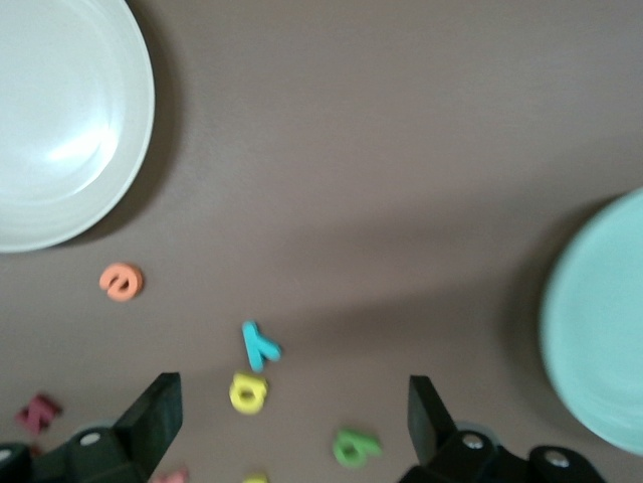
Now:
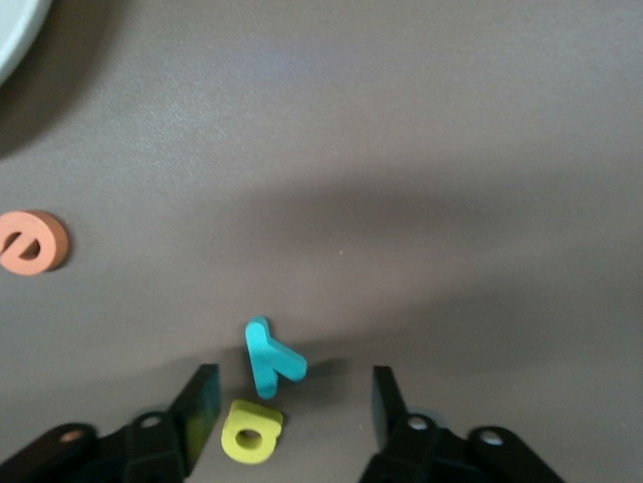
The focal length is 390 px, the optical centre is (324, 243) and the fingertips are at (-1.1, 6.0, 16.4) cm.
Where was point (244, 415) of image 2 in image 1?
[243, 381]
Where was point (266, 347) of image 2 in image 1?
[255, 339]
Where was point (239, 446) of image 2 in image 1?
[241, 402]
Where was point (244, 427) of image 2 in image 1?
[243, 389]
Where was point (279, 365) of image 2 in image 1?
[263, 351]
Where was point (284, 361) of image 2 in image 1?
[266, 349]
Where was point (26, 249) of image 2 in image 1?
[121, 285]
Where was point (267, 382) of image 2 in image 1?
[257, 361]
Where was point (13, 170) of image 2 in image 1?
[118, 239]
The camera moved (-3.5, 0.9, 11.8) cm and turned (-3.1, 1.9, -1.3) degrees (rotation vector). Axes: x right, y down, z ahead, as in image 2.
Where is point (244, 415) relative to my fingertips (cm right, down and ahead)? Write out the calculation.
Same point in image 1: (243, 381)
Lens distortion: small
Without the rotation = (243, 381) rotated by (3.1, -1.9, 1.3) degrees = (228, 357)
Shift in y = 357 − 415 = -58 px
Pixels from centre = 357 − 243 = 114 px
Depth = (focal length × move down − pixels from centre × move ahead) / shift = (390 × 0.9 − 114 × 11.8) / (-58) = (351 − 1345.2) / (-58) = -994.2 / (-58) = 17.1 cm
Right of the camera = (x − centre x) × depth / focal length = (244 − 324) × 17.1 / 390 = -3.5 cm
Down from the camera = (y − centre y) × depth / focal length = (415 − 243) × 17.1 / 390 = 7.5 cm
Offset = (right, down, depth) − fingertips = (-3.5, 7.5, 17.1) − (-1.1, 6.0, 16.4) = (-2.4, 1.5, 0.7) cm
If I closed now, would that point be between the fingertips? maybe
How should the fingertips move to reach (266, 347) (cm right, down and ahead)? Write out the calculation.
Same point in image 1: (255, 339)
Lens distortion: small
Without the rotation = (255, 339) rotated by (3.1, -1.9, 1.3) degrees = (241, 316)
Shift in y = 316 − 347 = -31 px
Pixels from centre = 316 − 243 = 73 px
Depth = (focal length × move down − pixels from centre × move ahead) / shift = (390 × 0.9 − 73 × 11.8) / (-31) = (351 − 861.4) / (-31) = -510.4 / (-31) = 16.5 cm
Right of the camera = (x − centre x) × depth / focal length = (266 − 324) × 16.5 / 390 = -2.5 cm
Down from the camera = (y − centre y) × depth / focal length = (347 − 243) × 16.5 / 390 = 4.4 cm
Offset = (right, down, depth) − fingertips = (-2.5, 4.4, 16.5) − (-1.1, 6.0, 16.4) = (-1.4, -1.6, 0.1) cm
If I closed now, would that point be between the fingertips? maybe
